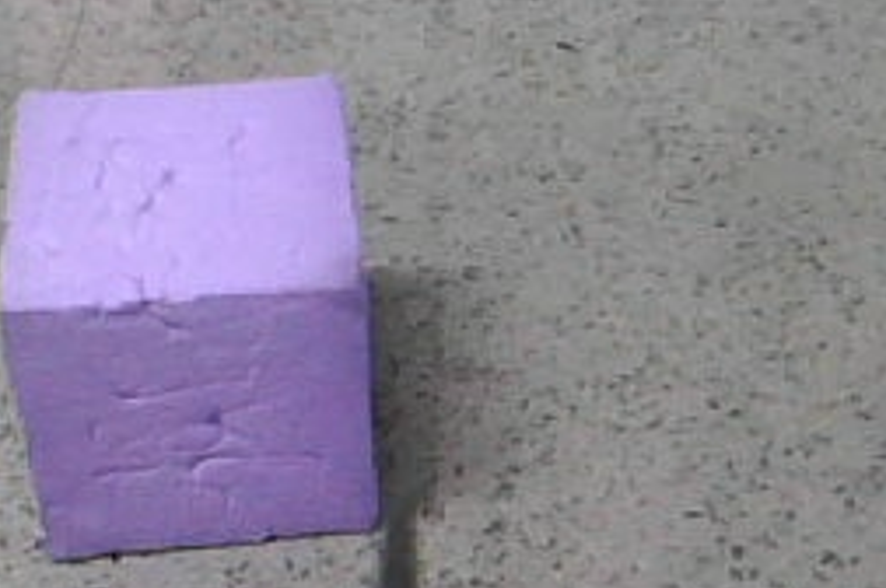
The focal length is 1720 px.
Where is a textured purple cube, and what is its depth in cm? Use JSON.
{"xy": [180, 292], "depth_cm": 26.9}
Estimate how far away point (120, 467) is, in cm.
29.0
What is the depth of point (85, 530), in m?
0.299
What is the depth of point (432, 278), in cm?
35.6
